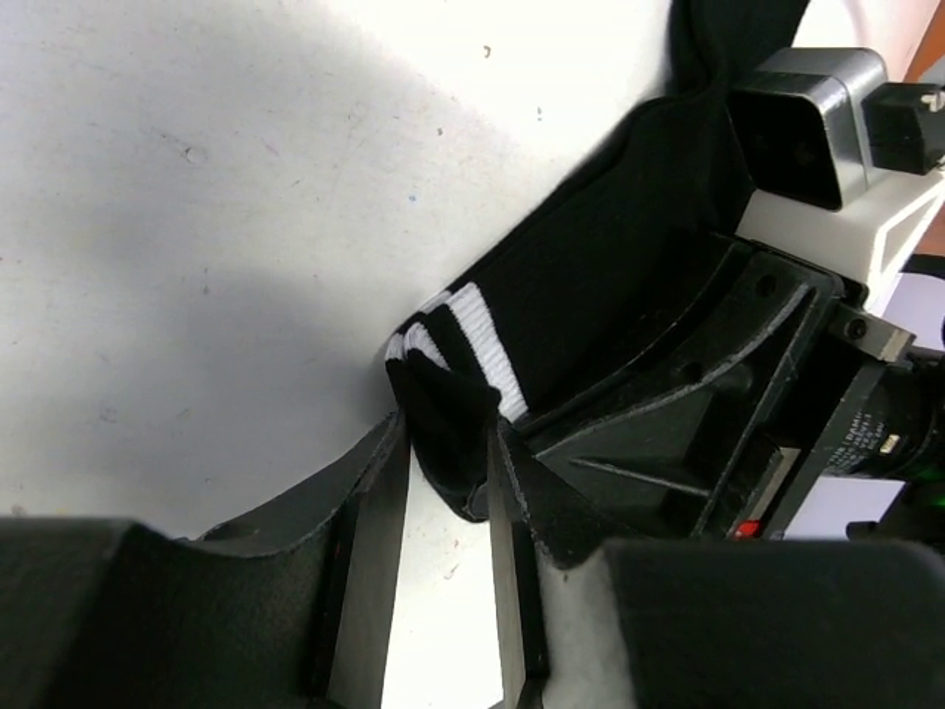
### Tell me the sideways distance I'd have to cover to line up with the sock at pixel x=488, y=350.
Something like 0.4in right.

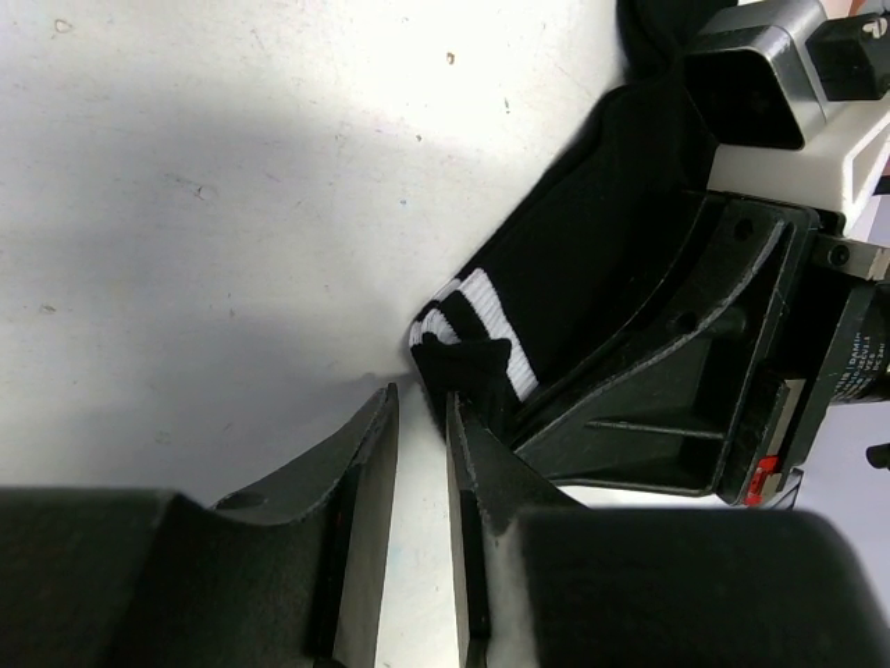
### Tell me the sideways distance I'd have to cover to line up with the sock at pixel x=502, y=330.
Something like 1.0in right.

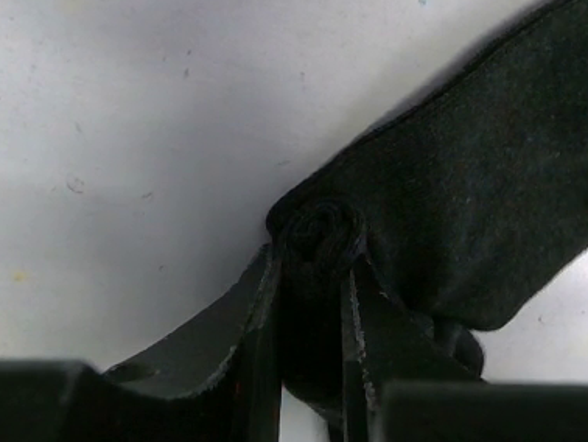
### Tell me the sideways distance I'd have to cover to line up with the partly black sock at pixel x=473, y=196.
Something like 1.6in right.

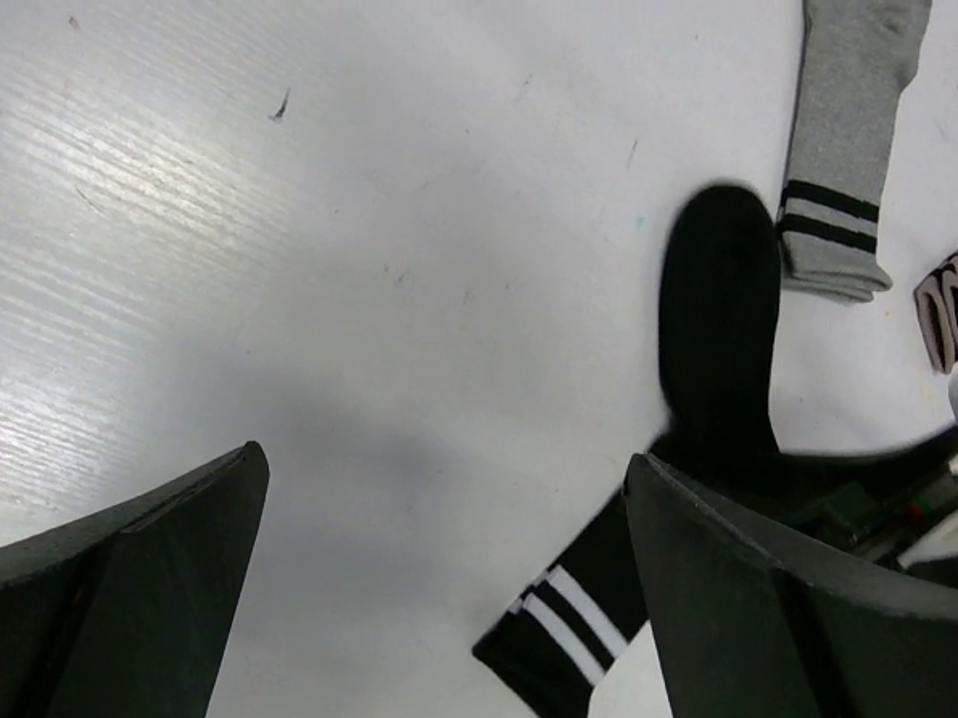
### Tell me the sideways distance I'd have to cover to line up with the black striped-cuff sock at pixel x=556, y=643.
Something like 2.0in right.

